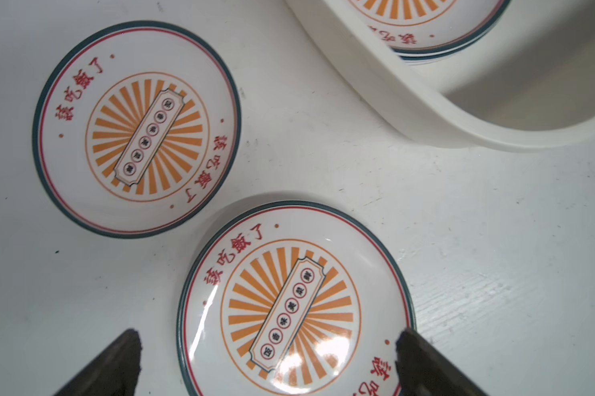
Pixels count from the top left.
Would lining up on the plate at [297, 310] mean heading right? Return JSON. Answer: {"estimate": true}
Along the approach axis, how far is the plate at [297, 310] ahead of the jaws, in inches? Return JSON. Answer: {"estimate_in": 3.7}
